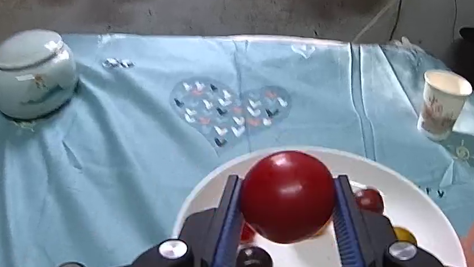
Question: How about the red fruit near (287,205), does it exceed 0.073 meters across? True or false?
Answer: False

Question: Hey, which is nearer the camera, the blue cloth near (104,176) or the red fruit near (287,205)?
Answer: The red fruit

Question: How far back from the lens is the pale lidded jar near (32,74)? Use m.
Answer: About 0.352 meters

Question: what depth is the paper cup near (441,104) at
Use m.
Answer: About 0.445 meters

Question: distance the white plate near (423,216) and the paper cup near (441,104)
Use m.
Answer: About 0.182 meters

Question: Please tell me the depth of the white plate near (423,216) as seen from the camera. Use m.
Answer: About 0.321 meters

